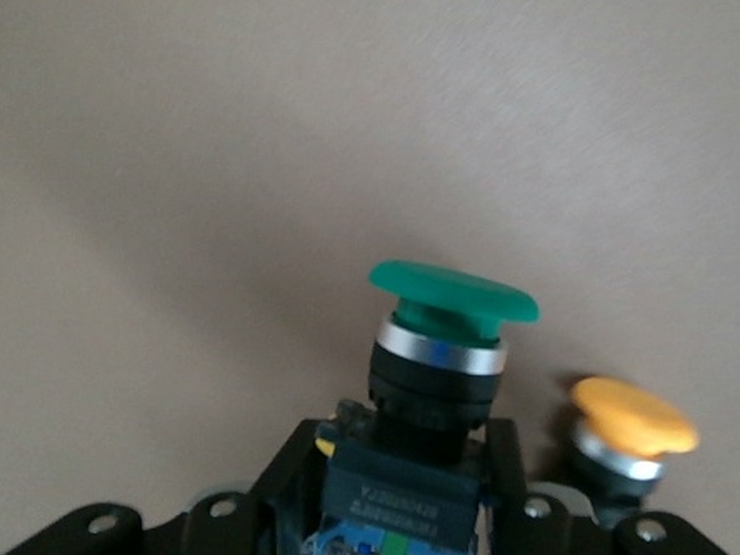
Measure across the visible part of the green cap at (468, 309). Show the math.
Actual size ≈ 3.0 cm
Edge pixels: (390, 292), (523, 321)
Size in the image = √((523 − 390)² + (321 − 292)²) = 136 px
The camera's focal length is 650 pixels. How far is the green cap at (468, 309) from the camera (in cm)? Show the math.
Distance from the camera = focal length × actual size ÷ size in the image = 650 × 3.0 ÷ 136 = 14.3 cm
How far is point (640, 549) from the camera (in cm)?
10.4
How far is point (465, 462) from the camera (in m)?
0.139
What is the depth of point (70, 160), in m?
0.219
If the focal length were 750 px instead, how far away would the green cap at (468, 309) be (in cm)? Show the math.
Distance from the camera = focal length × actual size ÷ size in the image = 750 × 3.0 ÷ 136 = 16.5 cm
